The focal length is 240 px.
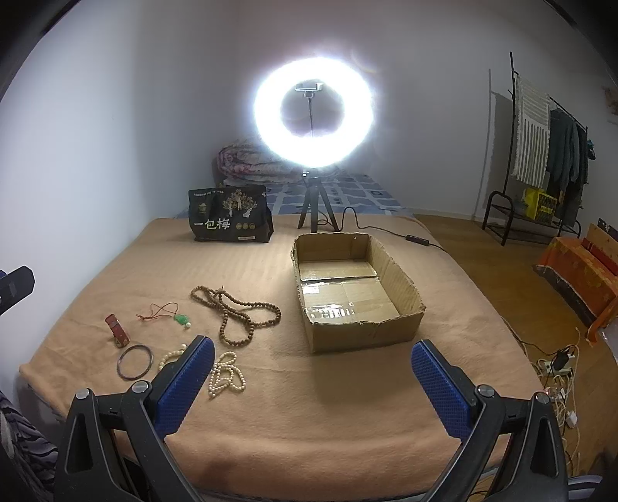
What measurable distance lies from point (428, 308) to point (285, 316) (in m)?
0.261

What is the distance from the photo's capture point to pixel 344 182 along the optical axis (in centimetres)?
141.3

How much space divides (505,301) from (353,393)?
114.1 cm

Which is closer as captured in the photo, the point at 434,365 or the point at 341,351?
the point at 434,365

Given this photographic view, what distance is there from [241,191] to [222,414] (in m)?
0.514

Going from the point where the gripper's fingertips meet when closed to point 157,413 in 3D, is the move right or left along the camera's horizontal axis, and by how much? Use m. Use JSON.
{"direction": "left", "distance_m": 0.051}

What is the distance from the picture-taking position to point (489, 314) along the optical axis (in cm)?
37.5

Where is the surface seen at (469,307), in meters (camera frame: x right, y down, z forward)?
(0.315, 0.079, 0.394)

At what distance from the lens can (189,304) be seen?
0.402 m

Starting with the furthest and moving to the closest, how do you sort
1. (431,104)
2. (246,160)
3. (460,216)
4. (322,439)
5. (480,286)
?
(460,216) > (431,104) > (246,160) > (480,286) > (322,439)

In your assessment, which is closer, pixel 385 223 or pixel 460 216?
pixel 385 223

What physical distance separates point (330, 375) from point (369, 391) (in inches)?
2.20

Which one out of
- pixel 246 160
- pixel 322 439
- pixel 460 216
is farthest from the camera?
pixel 460 216

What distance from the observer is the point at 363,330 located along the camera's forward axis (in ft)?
0.957

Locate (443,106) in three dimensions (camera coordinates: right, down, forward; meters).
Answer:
(1.105, -1.345, 1.400)

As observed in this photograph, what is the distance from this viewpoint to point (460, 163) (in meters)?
1.658

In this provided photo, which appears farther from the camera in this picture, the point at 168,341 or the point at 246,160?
the point at 246,160

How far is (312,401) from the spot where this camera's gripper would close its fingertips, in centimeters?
17.8

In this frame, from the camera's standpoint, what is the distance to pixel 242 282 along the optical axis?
1.524 feet

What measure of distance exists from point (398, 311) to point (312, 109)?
1.638ft

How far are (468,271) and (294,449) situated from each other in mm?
1337

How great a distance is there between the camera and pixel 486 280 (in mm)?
1065

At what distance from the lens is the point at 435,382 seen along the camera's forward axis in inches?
3.12

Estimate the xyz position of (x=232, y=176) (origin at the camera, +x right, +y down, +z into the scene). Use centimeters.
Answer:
(-46.7, -54.9, 128.9)

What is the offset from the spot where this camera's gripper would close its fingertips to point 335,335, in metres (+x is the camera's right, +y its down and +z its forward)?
(0.031, 0.049, 0.164)

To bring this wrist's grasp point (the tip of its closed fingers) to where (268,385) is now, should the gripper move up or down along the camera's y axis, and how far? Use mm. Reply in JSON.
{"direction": "down", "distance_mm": 112}

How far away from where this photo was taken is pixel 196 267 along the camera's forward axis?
20.10 inches
